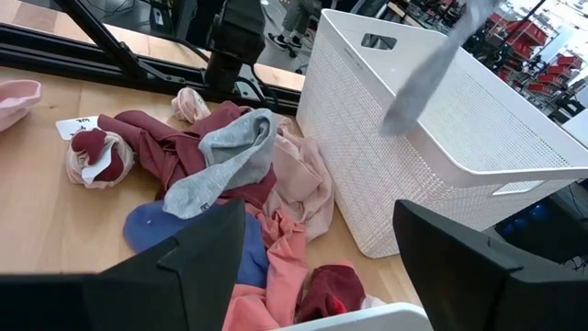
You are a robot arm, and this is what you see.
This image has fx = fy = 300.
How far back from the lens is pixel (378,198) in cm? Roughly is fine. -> 39
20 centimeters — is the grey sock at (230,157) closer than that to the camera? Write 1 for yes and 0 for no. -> 0
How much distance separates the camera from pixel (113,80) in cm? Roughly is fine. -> 45
